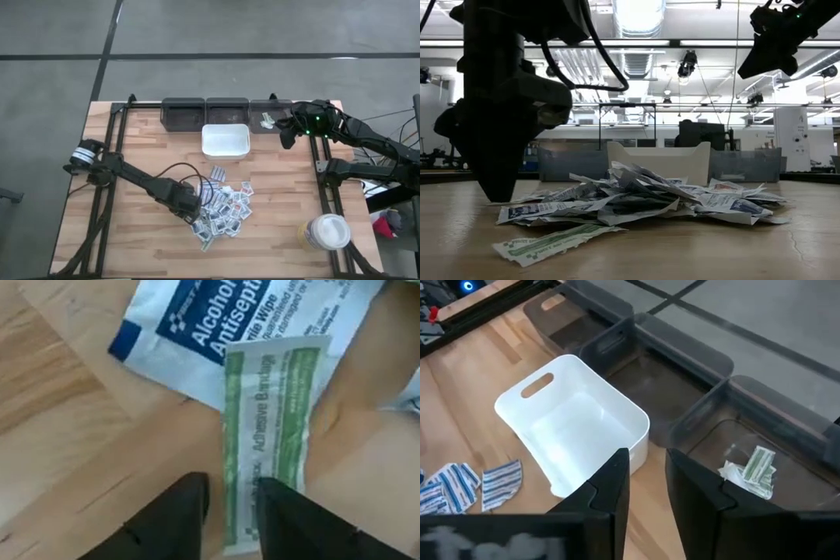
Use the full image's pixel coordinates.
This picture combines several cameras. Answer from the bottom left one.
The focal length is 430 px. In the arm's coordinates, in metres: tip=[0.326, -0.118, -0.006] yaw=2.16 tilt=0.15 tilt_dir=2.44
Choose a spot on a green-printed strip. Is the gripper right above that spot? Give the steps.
Green-printed strip: pixel (263, 423)
Spot straight below the gripper: (220, 494)
Gap right in the picture ~ 0.008 m
Gap up in the picture ~ 0.022 m
Picture right, in the arm's axes = (cos(yaw), sin(yaw)) = (cos(2.16), sin(2.16)) = (-0.556, 0.831)
Picture up, in the arm's axes = (-sin(yaw), cos(yaw)) = (-0.831, -0.556)
Move = gap right * picture right + gap up * picture up = 0.008 * (-0.556, 0.831) + 0.022 * (-0.831, -0.556) = (-0.023, -0.006) m
Target = tip + move = (0.326, -0.118) + (-0.023, -0.006) = (0.303, -0.124) m
Distance to move = sqrt((-0.023)**2 + (-0.006)**2) = 0.024 m
Lined up (within 0.02 m)? 0.024 >= 0.02, so no
